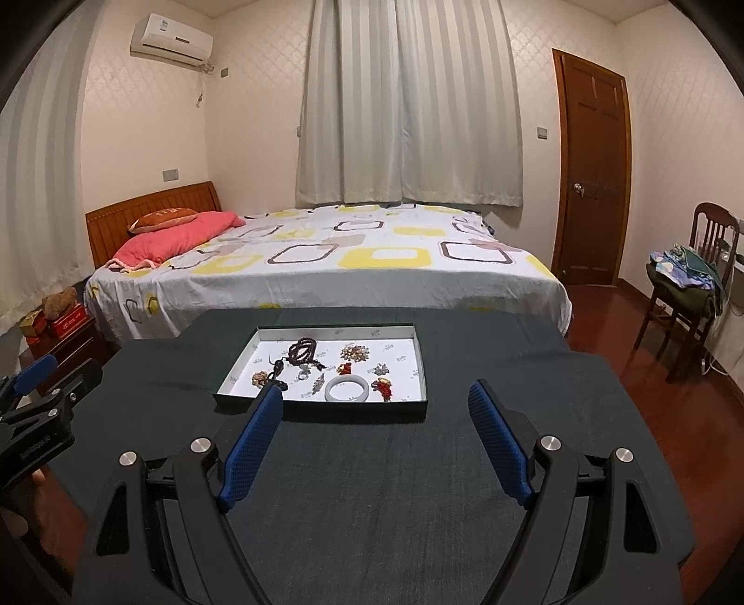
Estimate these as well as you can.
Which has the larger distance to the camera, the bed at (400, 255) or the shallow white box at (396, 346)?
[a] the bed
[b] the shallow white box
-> a
